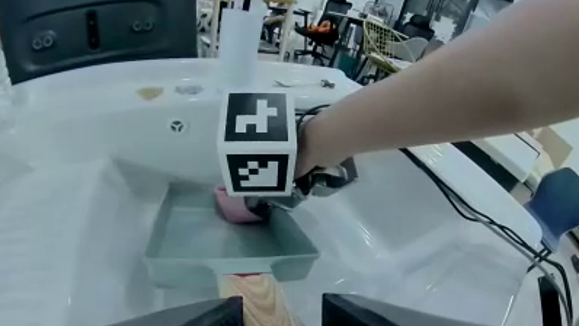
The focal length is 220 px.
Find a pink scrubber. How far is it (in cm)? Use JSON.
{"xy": [233, 207], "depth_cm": 30.3}
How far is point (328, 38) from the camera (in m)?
2.906
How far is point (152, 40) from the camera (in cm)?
44.6
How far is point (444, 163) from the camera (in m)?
0.262
